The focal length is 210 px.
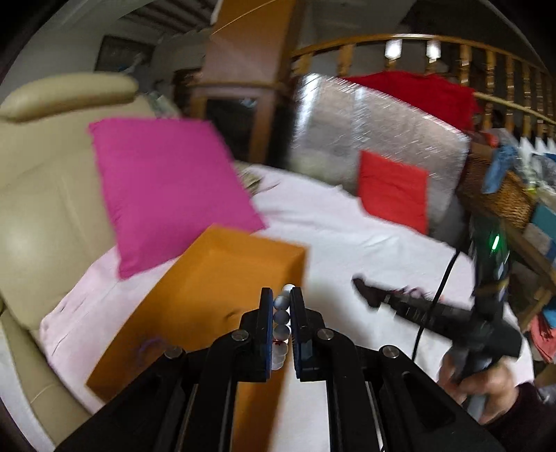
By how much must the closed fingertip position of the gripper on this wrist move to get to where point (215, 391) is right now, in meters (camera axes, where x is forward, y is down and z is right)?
(-0.084, 0.008, -0.017)

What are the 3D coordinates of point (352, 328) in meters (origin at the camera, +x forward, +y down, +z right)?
(0.315, 0.148, 0.124)

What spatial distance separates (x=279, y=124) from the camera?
96.1 cm

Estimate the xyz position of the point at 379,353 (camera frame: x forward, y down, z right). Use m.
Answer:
(0.063, 0.042, 0.037)

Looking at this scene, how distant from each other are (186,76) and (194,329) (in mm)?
5454

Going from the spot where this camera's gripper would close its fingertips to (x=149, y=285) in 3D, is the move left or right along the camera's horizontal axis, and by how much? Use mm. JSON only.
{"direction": "left", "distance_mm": 226}

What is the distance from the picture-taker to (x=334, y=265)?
0.47 metres

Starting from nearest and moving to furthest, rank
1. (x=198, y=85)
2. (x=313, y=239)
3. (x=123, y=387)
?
(x=123, y=387)
(x=313, y=239)
(x=198, y=85)

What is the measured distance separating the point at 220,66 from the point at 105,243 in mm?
899

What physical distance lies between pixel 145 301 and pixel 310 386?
0.791ft

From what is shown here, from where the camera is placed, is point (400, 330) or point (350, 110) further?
point (350, 110)

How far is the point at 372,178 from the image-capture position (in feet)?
3.03

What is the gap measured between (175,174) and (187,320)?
280 millimetres

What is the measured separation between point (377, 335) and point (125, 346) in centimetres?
37.7

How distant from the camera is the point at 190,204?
15.51 inches

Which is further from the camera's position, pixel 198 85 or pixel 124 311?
pixel 198 85

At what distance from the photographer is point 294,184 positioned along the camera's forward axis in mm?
720

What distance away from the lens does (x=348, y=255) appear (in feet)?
1.69

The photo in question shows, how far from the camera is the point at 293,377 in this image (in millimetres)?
235

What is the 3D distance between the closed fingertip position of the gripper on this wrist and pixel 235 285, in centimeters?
24.3

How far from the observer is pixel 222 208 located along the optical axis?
1.503 ft

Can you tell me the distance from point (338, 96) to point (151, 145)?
0.92 meters

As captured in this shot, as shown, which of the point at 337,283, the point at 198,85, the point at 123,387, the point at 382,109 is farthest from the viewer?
the point at 382,109

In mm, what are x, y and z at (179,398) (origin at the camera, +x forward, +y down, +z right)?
(46, 48, -30)

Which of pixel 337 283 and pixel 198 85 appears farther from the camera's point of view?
pixel 198 85

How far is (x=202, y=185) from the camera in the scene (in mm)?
427

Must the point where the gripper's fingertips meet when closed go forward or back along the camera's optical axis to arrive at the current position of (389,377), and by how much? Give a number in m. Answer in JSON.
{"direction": "back", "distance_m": 0.080}
